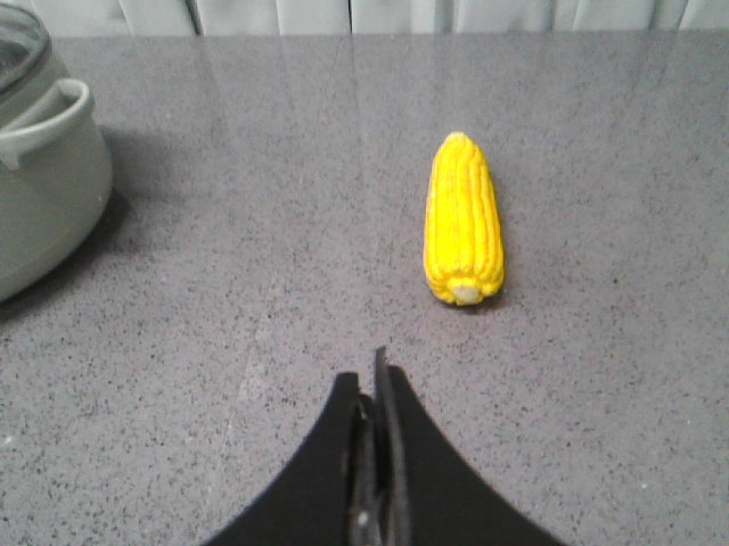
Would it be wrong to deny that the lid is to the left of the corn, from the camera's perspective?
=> yes
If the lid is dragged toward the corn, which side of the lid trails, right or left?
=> left
